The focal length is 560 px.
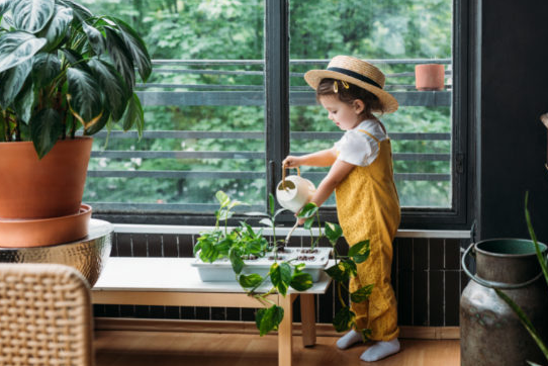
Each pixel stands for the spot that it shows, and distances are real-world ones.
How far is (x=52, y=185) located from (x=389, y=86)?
149cm

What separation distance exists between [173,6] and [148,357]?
153 cm

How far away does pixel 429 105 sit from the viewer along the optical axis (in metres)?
2.46

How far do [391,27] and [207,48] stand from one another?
82 centimetres

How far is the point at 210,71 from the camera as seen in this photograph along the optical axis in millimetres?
2573

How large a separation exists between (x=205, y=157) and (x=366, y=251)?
3.00 feet

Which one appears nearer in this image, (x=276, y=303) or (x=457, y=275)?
(x=276, y=303)

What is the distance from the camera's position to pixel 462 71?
2.39 meters

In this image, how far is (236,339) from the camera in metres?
2.48

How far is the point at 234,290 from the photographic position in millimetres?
2056

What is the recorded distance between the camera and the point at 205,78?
8.47ft

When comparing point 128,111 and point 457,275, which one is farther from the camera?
point 457,275

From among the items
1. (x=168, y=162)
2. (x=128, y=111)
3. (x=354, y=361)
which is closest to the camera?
(x=128, y=111)

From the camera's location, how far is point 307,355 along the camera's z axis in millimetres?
2292

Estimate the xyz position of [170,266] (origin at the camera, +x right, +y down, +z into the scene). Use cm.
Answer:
(-44, 35, 238)

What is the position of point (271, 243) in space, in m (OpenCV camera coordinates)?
(-0.01, 0.27, 2.52)

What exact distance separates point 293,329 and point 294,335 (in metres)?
0.03

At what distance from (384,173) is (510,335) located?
0.87m

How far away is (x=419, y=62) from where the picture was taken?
2.45m

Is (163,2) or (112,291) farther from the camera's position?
(163,2)

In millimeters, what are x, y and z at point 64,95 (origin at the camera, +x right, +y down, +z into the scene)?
(-632, -263, 1690)

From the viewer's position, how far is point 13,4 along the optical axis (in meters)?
1.48

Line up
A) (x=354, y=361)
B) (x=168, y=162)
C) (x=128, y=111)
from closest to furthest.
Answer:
(x=128, y=111), (x=354, y=361), (x=168, y=162)
